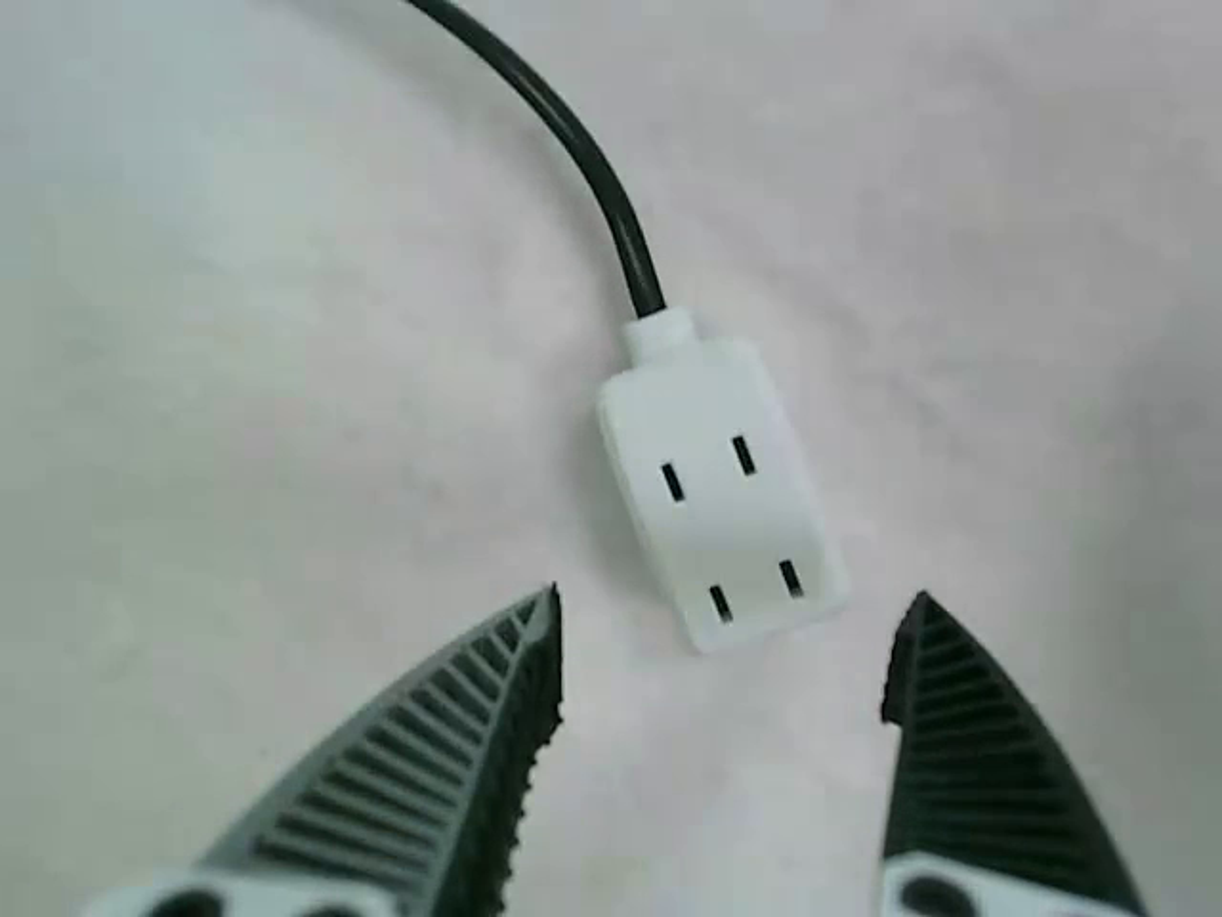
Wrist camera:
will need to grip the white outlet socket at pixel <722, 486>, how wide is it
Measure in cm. 2.8 centimetres.
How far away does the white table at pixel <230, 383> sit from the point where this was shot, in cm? 16.0 centimetres.
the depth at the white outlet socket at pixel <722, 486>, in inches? 5.4 inches.
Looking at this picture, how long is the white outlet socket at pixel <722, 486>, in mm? 56 millimetres.
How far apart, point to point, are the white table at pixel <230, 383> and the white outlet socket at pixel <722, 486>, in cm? 9.3 centimetres.
